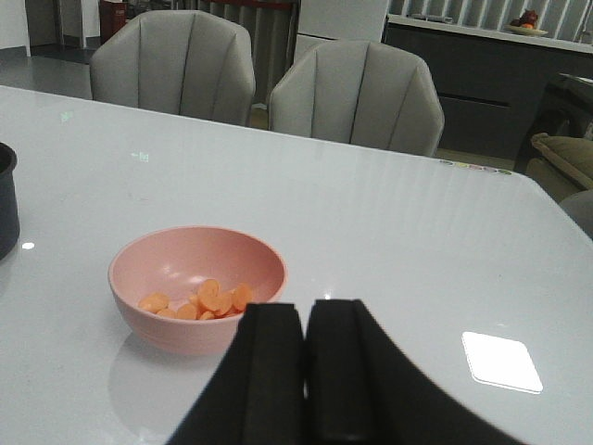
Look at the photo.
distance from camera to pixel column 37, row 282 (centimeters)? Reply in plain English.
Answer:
The distance between the lens and pixel column 37, row 282 is 40.7 cm.
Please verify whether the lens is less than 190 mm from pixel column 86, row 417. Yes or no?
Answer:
No
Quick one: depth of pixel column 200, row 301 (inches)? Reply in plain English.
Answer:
Along the camera's viewing axis, pixel column 200, row 301 is 14.8 in out.
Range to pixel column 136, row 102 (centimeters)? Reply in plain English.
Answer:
Looking through the camera, pixel column 136, row 102 is about 142.1 cm away.
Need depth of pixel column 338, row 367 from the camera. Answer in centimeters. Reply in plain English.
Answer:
The distance from the camera to pixel column 338, row 367 is 8.5 cm.
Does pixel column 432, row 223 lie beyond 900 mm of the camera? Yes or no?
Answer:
No
